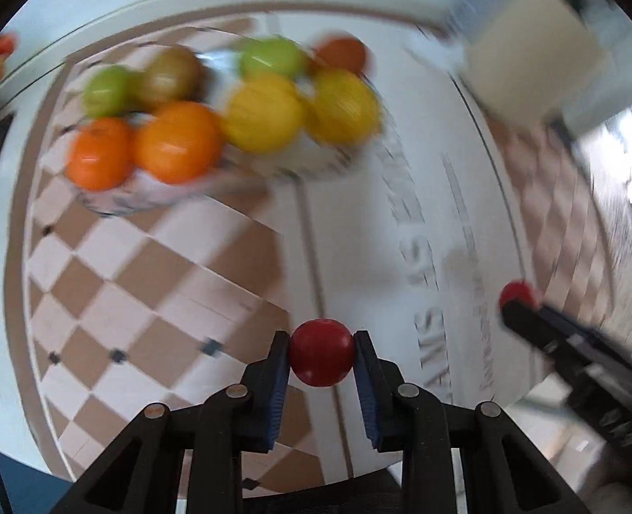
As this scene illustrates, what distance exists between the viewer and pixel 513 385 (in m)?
0.224

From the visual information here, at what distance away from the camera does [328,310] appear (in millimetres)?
207

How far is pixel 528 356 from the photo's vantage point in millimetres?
233

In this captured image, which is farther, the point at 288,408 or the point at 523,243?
the point at 523,243

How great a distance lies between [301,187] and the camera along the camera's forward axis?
0.221m

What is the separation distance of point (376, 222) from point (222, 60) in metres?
0.218

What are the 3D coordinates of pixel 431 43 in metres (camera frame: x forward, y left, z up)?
(0.284, -0.164, 0.310)

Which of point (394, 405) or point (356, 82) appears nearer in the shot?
point (394, 405)

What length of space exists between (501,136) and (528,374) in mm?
304

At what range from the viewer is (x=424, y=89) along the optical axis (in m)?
0.270

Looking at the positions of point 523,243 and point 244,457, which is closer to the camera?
point 244,457

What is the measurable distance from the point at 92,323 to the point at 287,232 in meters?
0.188

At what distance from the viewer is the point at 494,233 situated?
0.249m

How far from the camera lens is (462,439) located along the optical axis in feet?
0.194

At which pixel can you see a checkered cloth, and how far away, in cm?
(147, 285), 18.7 cm

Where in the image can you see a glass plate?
(246,172)

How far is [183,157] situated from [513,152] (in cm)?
37.8

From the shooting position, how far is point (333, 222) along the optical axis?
8.67 inches

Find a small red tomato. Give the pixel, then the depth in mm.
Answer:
(321, 353), 104 mm

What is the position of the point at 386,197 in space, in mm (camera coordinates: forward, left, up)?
(232, -62, 52)
